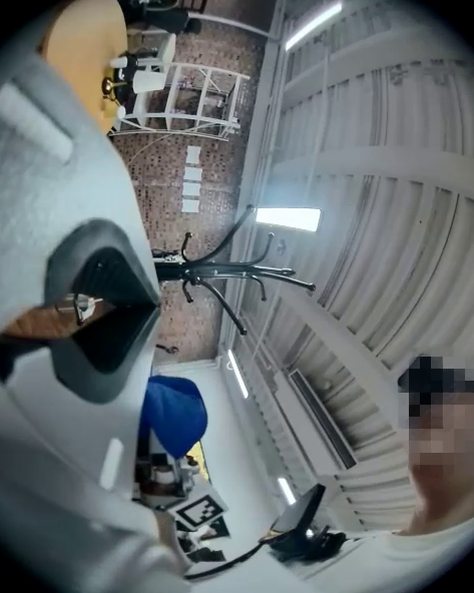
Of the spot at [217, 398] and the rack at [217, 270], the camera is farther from the spot at [217, 398].
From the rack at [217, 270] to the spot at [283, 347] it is 2.3 metres.
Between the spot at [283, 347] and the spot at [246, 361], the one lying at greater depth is the spot at [246, 361].
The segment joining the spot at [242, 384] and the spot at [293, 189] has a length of 3.5 metres.
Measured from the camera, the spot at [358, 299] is 1.3 metres away.
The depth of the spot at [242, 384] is 2.7 metres.
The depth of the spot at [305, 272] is 1.9 metres.
